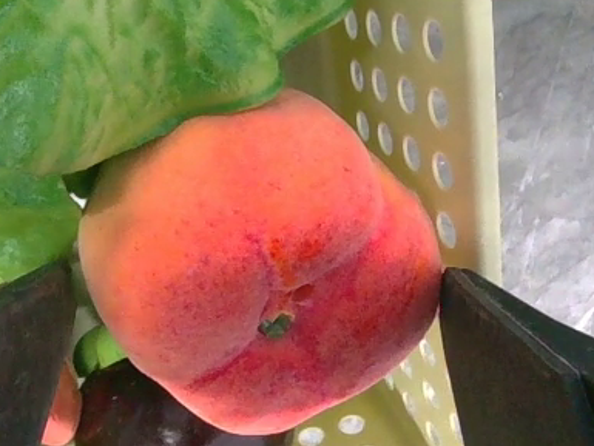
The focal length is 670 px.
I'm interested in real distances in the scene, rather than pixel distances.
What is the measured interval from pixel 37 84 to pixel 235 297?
0.162 feet

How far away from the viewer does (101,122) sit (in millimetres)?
104

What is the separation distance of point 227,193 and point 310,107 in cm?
2.8

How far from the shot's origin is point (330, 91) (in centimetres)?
21.0

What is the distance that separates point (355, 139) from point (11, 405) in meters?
0.080

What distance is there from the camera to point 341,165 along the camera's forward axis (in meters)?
0.127

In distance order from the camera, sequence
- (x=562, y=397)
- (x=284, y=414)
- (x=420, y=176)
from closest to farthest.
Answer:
(x=562, y=397)
(x=284, y=414)
(x=420, y=176)

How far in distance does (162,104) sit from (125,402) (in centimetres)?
9.3

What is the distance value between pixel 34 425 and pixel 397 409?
0.132 meters

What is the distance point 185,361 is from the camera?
0.407ft

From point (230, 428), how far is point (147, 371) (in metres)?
0.025

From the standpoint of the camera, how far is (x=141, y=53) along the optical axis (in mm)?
107

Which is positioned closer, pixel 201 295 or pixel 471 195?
pixel 201 295

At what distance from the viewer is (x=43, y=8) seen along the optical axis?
93 mm

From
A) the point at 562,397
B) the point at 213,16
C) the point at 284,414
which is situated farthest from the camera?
the point at 284,414

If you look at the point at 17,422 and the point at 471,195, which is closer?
the point at 17,422

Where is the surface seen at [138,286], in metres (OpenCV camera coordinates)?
(-0.028, 0.011, 0.118)

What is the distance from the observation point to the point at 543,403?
0.300ft

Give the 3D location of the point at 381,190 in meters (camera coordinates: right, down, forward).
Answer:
(0.017, -0.007, 0.134)

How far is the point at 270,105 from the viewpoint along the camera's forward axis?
130 millimetres

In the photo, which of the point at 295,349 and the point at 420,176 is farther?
the point at 420,176

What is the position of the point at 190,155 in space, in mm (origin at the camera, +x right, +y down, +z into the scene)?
(-19, -12, 119)

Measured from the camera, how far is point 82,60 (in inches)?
3.86
